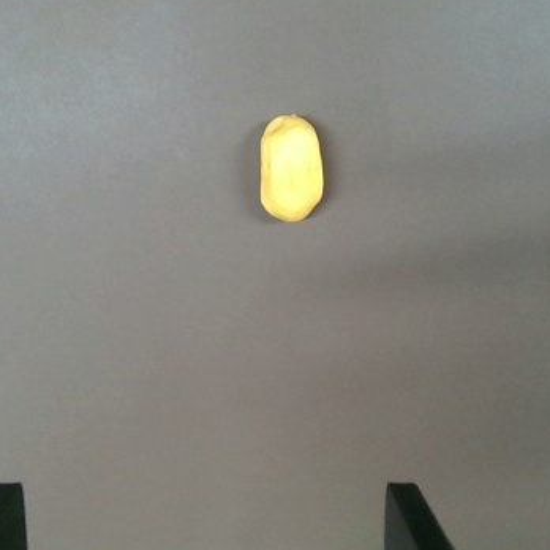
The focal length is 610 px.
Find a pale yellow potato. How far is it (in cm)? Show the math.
Pixel: (291, 150)
Edge pixels: (292, 116), (292, 220)
Size in the image = 220 - 116 = 104 px
Physical size ≈ 9.1 cm
Depth = focal length × physical size / size in the image = 610 × 9.1 / 104 = 53.4 cm
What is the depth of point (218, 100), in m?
0.56
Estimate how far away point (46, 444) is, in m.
0.66
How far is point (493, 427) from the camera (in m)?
0.62
